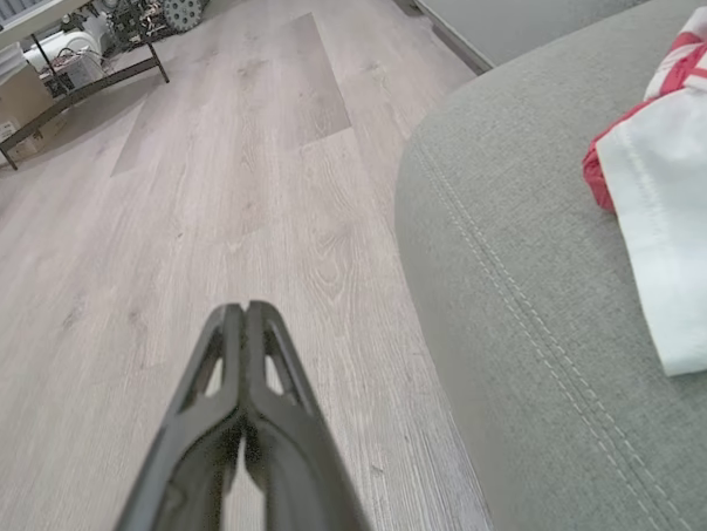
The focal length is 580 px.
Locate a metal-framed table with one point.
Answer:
(20, 24)

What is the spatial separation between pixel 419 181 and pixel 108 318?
0.814 metres

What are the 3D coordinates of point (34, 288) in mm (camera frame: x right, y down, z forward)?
(-736, 61, 1258)

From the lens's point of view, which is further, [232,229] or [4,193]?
[4,193]

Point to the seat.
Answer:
(546,298)

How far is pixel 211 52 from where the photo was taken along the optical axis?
2351 millimetres

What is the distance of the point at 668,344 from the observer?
250 millimetres

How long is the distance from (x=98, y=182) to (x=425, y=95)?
0.977 m

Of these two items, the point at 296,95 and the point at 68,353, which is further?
the point at 296,95

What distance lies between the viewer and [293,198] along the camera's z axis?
1.176 meters

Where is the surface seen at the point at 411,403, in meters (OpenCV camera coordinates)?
(0.063, 0.161, 0.717)

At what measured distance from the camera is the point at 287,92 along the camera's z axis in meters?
1.661

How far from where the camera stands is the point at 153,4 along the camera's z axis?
2.936 m

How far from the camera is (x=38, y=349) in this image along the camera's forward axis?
1051mm

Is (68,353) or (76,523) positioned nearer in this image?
(76,523)

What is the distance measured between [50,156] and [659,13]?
2084 millimetres

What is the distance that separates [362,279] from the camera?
35.92 inches

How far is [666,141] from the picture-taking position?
0.883 ft

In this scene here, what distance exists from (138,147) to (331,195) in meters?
0.922
